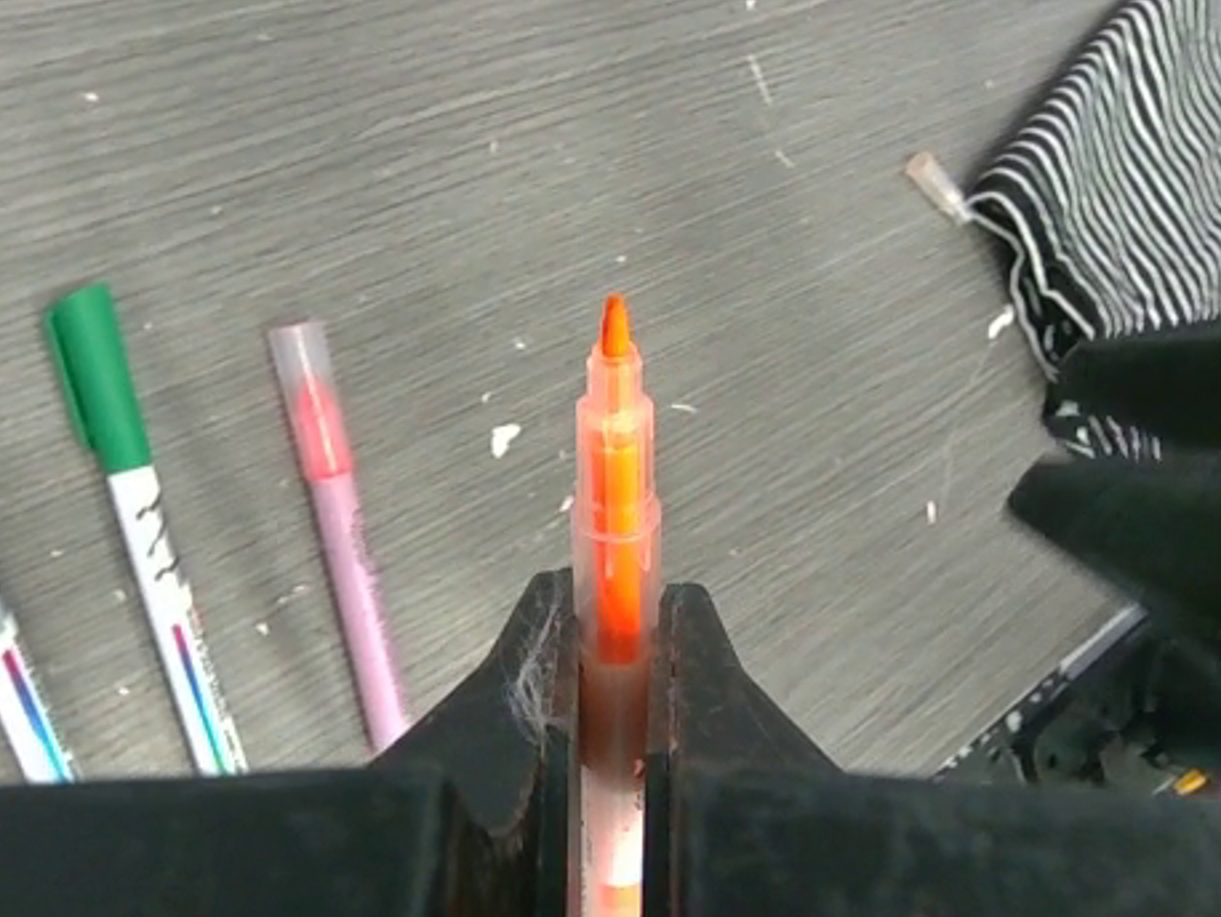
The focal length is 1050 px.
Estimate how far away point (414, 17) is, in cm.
27.9
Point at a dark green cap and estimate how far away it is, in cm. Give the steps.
Pixel: (81, 323)
Edge pixels: (74, 294), (119, 472)
Apparent size = sqrt((119 - 74)^2 + (472 - 294)^2) = 184 px
Real size ≈ 4.0 cm
Distance = focal length * real size / apparent size = 1050 * 4.0 / 184 = 22.8 cm
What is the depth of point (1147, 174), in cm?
46.1
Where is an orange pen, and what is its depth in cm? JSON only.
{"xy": [614, 510], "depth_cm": 10.8}
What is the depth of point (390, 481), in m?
0.28
